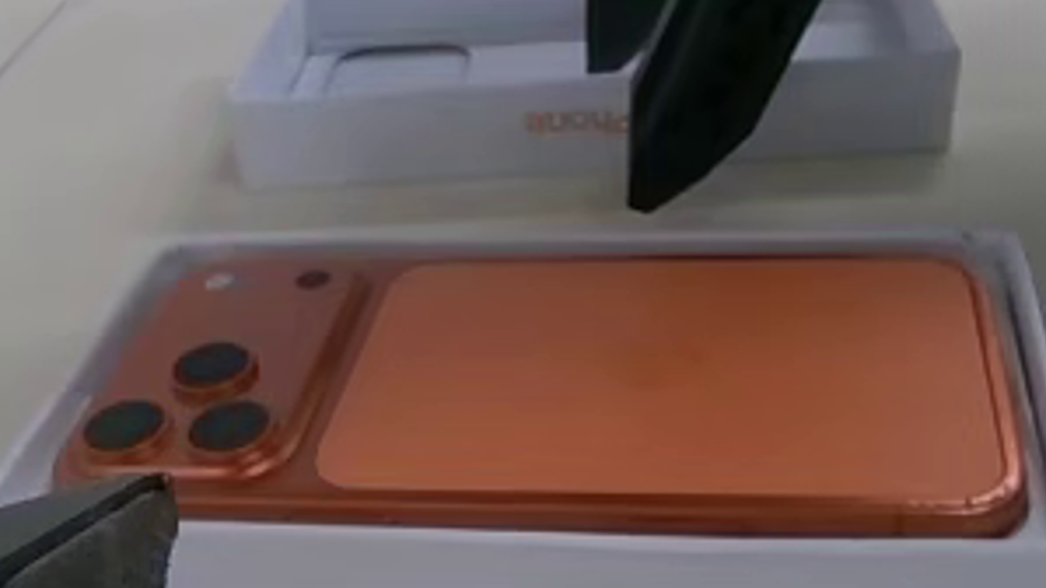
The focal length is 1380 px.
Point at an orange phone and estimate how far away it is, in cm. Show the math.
Position in the image: (519, 393)
Endpoints: (96, 397), (1016, 397)
Apparent span = 1016 - 96 = 920 px
Physical span ≈ 15.9 cm
Distance from the camera = focal length * physical span / apparent span = 1380 * 15.9 / 920 = 23.9 cm
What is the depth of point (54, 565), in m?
0.080
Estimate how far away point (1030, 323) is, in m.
0.242
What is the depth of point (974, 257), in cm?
26.3
